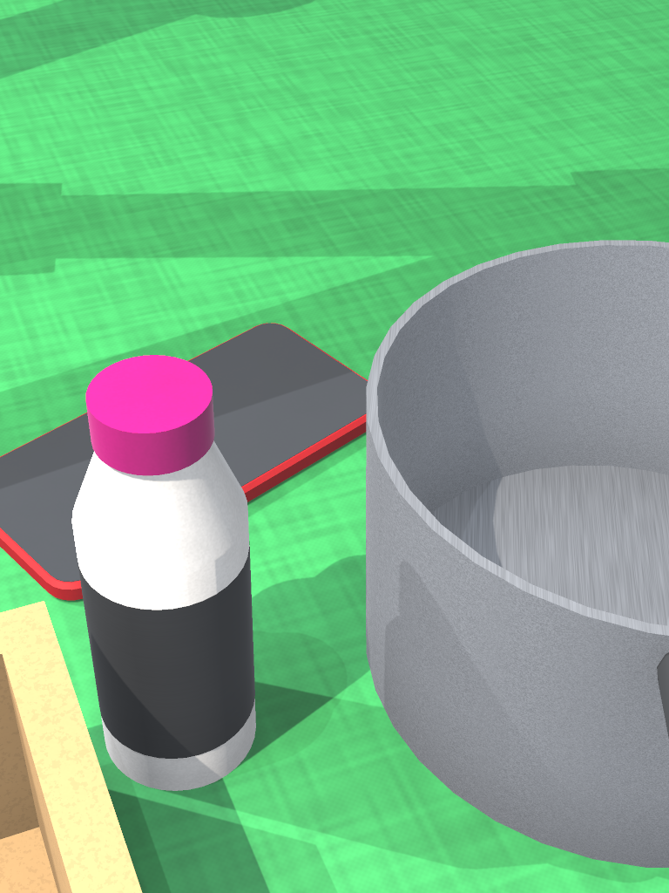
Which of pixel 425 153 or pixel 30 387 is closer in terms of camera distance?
pixel 30 387

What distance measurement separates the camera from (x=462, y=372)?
1.471ft

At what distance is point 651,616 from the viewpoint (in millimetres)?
442

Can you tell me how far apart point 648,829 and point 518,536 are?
4.99 inches

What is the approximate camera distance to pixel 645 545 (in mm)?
467

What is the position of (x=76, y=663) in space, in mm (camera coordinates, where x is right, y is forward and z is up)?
(-80, 429, -67)

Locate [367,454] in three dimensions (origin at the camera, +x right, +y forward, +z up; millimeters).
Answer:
(9, 380, -2)

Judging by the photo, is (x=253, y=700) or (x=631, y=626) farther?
(x=253, y=700)

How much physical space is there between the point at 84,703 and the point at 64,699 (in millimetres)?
96

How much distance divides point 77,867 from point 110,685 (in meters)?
0.09

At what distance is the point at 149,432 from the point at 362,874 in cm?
14.1

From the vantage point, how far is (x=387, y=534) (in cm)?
37.0

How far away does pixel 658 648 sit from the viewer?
0.32 m

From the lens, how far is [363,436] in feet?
1.69

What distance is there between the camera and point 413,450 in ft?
1.46

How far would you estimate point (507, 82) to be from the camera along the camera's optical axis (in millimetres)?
738

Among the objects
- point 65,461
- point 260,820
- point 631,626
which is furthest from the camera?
point 65,461

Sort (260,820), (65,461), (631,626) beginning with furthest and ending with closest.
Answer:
(65,461) > (260,820) > (631,626)

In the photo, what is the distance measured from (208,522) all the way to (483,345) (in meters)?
0.14

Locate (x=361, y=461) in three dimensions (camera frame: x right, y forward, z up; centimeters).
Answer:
(1.0, 50.3, -0.6)

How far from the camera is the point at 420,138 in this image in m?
0.69

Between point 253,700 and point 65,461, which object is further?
point 65,461

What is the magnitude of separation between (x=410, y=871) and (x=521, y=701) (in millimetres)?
63
